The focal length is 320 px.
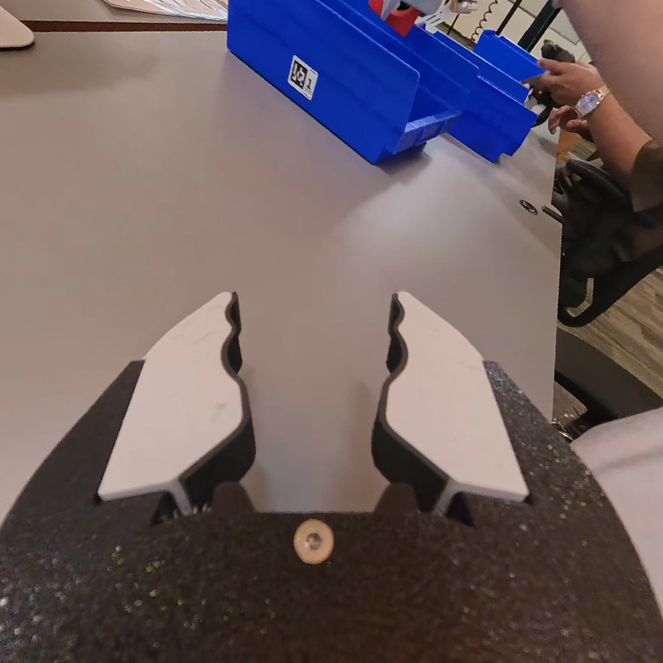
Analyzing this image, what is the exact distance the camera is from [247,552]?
1.90 inches

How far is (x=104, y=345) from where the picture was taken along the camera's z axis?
0.167m

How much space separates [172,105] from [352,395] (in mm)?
330

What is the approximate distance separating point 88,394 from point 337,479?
0.442ft

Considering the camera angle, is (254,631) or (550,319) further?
(550,319)

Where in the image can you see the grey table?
(140,185)

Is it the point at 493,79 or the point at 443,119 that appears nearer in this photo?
the point at 443,119

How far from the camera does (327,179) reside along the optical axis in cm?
34.2

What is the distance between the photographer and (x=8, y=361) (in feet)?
0.478

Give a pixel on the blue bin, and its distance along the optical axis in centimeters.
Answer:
(327, 73), 36.1 centimeters

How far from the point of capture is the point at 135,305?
0.185 meters

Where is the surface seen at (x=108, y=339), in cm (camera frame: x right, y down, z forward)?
(-12.2, 0.5, 16.9)

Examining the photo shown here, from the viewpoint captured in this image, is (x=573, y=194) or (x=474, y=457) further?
(x=573, y=194)

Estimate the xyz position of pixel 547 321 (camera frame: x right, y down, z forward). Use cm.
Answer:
(22.8, -1.1, 35.6)

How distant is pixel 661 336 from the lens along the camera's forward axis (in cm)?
234.6

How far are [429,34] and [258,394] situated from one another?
1.793ft

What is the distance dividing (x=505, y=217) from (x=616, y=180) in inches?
21.06

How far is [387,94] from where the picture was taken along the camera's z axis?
336mm

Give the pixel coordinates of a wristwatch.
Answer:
[589, 103]

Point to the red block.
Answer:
(401,19)

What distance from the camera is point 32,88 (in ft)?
0.797
